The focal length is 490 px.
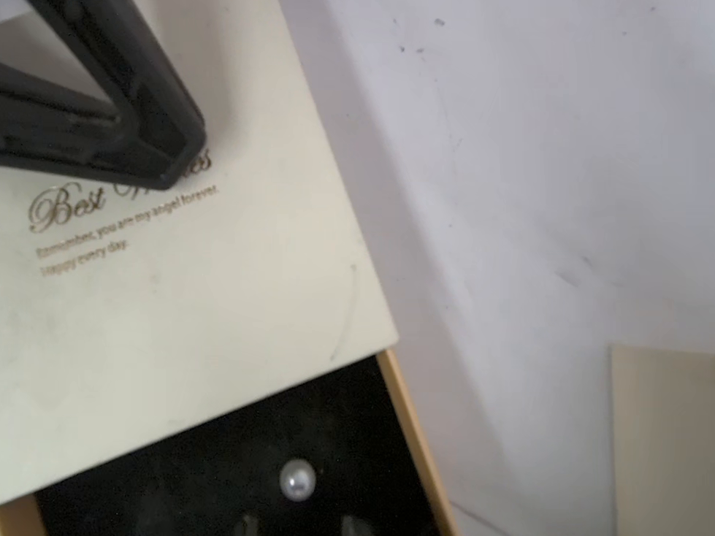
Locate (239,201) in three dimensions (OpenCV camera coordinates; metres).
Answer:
(-0.026, -0.013, 0.103)

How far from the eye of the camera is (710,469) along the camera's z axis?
0.116 meters

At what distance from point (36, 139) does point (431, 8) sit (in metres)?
0.120

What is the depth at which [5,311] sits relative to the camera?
0.092 m

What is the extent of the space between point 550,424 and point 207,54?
0.414 feet

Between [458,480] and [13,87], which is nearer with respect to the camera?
[13,87]

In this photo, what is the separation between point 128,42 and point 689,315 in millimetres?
160

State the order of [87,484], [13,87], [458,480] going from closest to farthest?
1. [13,87]
2. [87,484]
3. [458,480]

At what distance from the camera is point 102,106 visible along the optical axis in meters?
0.086

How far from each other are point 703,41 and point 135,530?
20.8 centimetres

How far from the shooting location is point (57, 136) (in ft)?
0.261

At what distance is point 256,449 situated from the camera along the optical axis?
116 mm

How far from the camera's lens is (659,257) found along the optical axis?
0.155 m

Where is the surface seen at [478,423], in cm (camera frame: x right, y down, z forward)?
(3.2, 4.0, 14.0)

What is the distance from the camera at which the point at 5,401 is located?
3.54 inches

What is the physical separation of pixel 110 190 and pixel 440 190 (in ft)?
0.295

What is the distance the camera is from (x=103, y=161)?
0.086 m

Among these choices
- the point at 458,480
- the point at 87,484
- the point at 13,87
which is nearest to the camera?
the point at 13,87

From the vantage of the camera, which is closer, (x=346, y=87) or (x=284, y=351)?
(x=284, y=351)

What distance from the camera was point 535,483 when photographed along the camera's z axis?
141mm

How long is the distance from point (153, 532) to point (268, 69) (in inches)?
4.06

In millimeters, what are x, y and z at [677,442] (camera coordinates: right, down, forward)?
(73, 38, 124)
